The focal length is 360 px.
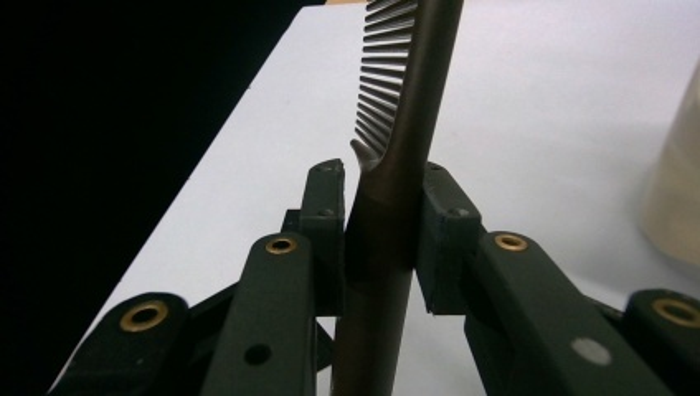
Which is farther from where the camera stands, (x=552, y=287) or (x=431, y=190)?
(x=431, y=190)

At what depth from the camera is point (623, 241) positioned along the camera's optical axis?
18.0 centimetres

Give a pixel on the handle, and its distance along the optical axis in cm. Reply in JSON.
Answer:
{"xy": [388, 240], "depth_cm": 9.2}

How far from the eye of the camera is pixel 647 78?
20.8 centimetres

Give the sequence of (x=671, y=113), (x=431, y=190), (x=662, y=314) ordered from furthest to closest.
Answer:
(x=671, y=113) > (x=431, y=190) > (x=662, y=314)

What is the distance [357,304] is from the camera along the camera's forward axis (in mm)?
100

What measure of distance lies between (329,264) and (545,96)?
0.218 m

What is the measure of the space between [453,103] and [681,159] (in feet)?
0.553

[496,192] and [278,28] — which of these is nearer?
[496,192]

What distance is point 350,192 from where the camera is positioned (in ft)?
0.910

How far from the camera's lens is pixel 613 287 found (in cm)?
17.4

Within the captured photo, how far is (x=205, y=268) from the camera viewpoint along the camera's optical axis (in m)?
0.318

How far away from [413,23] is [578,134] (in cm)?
18.1

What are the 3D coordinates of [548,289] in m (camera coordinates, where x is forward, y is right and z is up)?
(0.061, 0.034, -0.015)

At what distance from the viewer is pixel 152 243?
1.226ft

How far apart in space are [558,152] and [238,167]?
27.7 centimetres

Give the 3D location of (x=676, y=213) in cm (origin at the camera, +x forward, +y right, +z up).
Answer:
(13.3, 12.3, -0.5)

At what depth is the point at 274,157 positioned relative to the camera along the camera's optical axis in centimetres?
33.8
